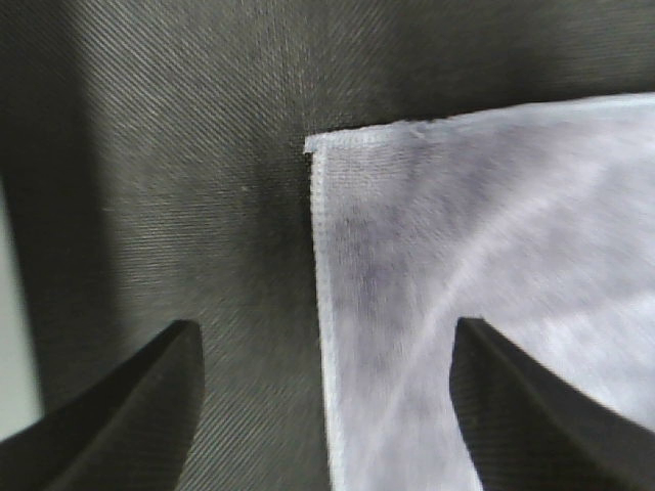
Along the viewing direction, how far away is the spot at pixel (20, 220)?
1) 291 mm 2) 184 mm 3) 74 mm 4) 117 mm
2
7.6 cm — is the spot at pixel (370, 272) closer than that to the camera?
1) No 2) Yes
1
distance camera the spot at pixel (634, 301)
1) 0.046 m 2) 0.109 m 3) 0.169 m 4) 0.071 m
3
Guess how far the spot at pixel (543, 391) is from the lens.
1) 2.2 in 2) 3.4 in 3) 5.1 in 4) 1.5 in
2
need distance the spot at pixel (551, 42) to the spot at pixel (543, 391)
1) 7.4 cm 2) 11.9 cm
2
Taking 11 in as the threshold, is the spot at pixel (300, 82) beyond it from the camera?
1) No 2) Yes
1
